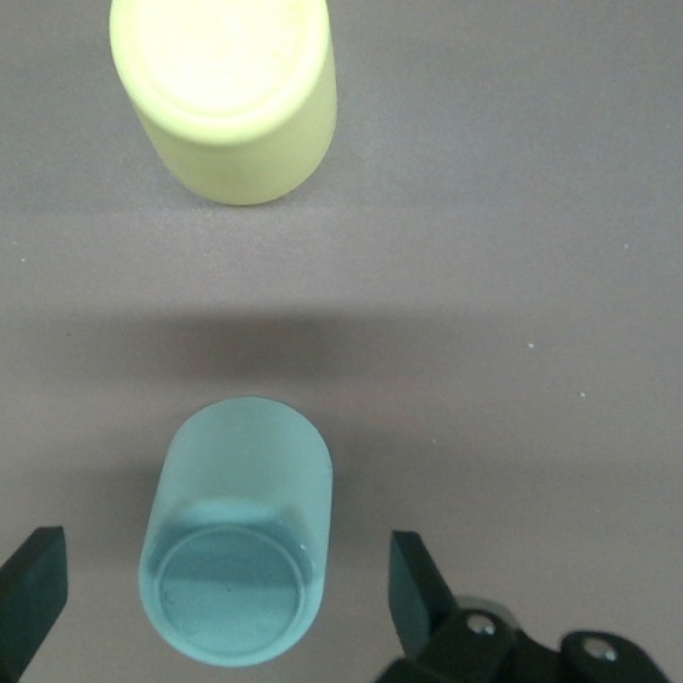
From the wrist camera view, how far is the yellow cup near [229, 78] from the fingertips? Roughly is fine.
0.13 meters
